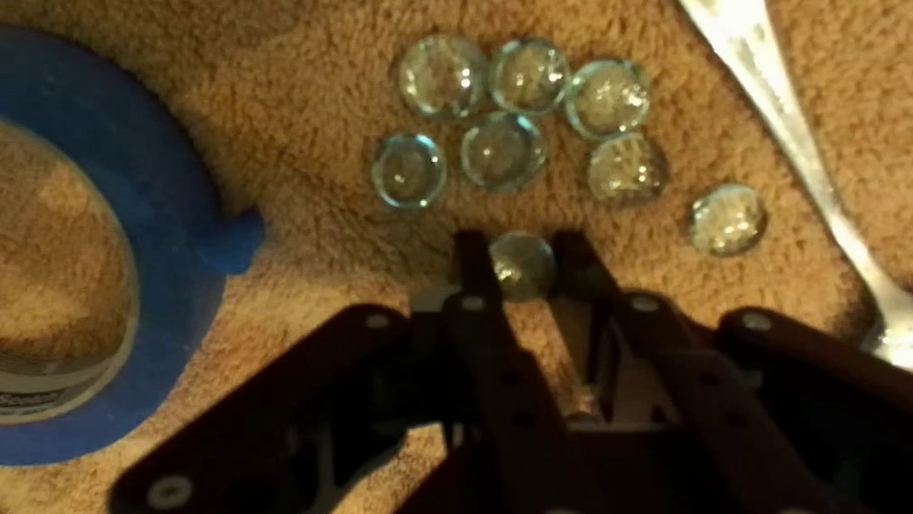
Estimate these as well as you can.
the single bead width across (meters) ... 0.02
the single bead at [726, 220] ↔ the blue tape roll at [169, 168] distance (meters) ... 0.13
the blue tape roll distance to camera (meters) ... 0.15
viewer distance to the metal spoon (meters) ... 0.15
